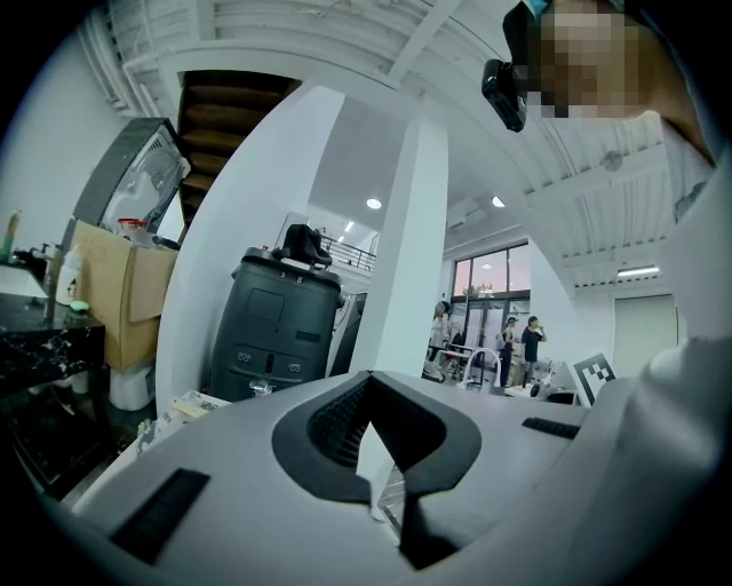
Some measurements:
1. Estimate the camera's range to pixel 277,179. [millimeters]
1153 millimeters.
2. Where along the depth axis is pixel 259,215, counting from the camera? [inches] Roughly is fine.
43 inches.
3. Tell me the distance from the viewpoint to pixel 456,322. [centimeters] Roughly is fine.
652 centimeters.
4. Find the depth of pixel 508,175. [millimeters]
3419 millimeters.
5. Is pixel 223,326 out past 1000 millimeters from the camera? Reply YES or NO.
NO.
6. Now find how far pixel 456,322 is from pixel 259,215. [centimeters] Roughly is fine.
725 centimeters.
